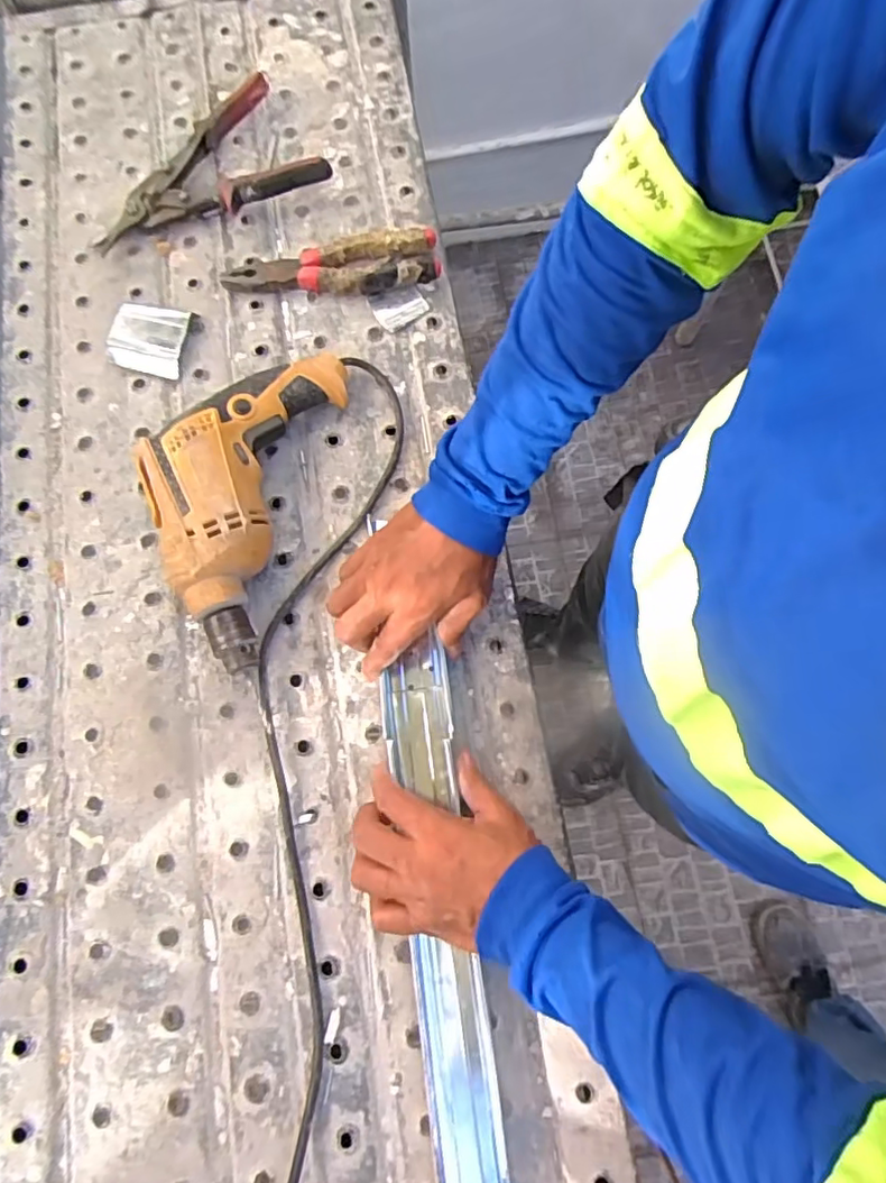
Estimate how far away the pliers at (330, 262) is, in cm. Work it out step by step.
Edges: (222, 286), (436, 243)
Real span across the line of sight ≈ 19.7 cm
Span in pixels = √((436 − 222)² + (286 − 243)²) = 218 px
Focal length ≈ 640 px
Depth = focal length × real span ÷ span in pixels = 640 × 19.7 ÷ 218 = 57.8 cm
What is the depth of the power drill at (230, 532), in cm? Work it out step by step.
Edges: (340, 359), (230, 673)
Real span across the line of sight ≈ 26.1 cm
Span in pixels = √((340 − 230)² + (673 − 359)²) = 333 px
Depth = focal length × real span ÷ span in pixels = 640 × 26.1 ÷ 333 = 50.2 cm
